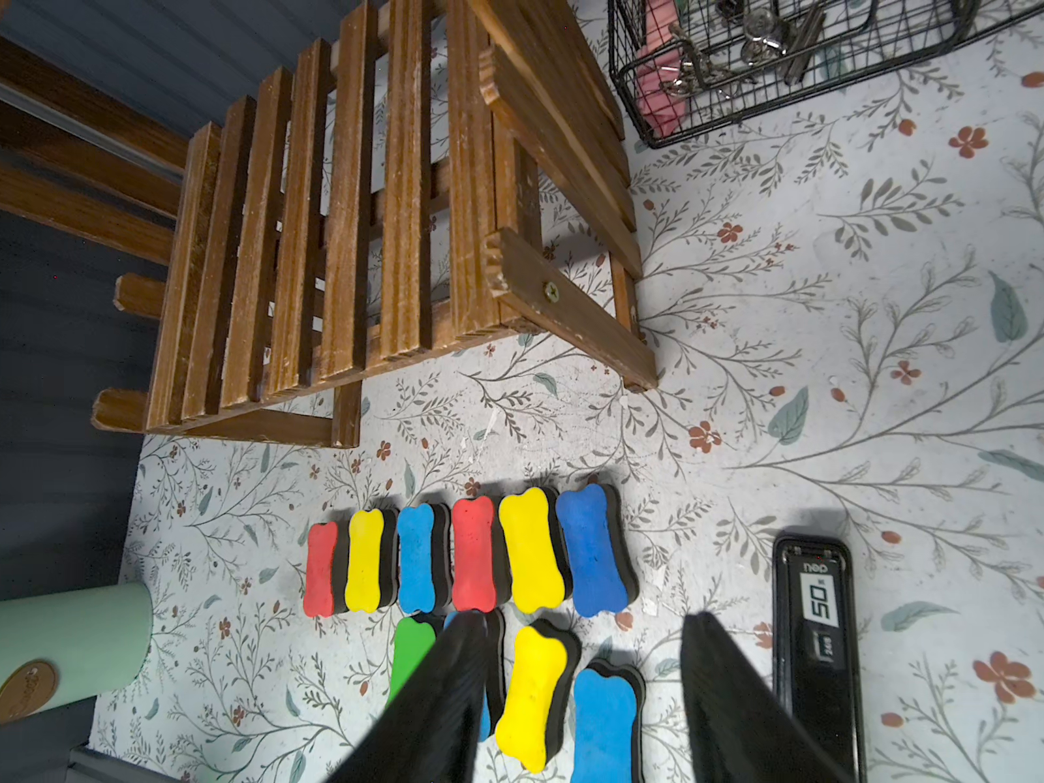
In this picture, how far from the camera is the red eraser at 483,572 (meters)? 0.303 meters.
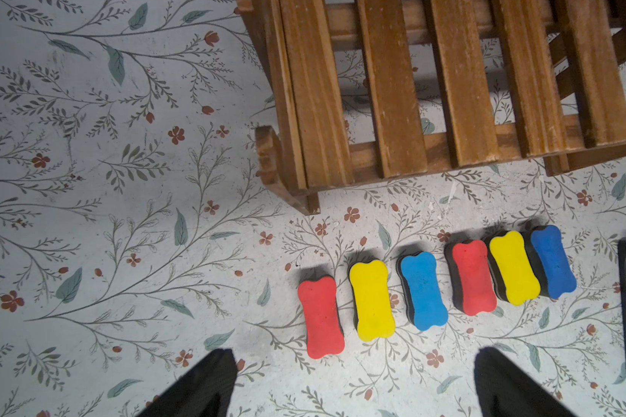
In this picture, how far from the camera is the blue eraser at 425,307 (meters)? 0.253 meters.
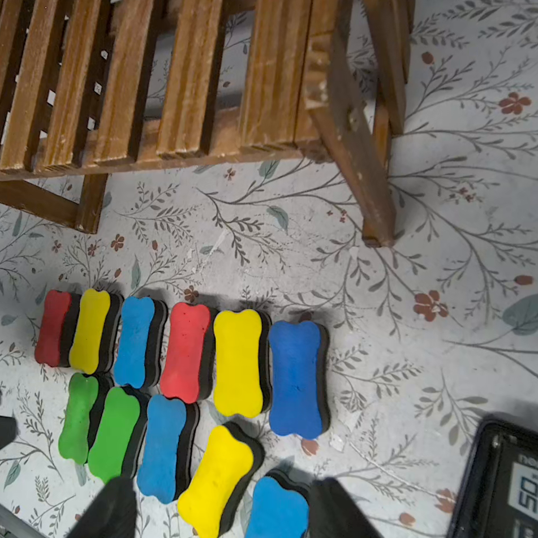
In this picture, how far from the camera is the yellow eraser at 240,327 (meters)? 0.281 meters.
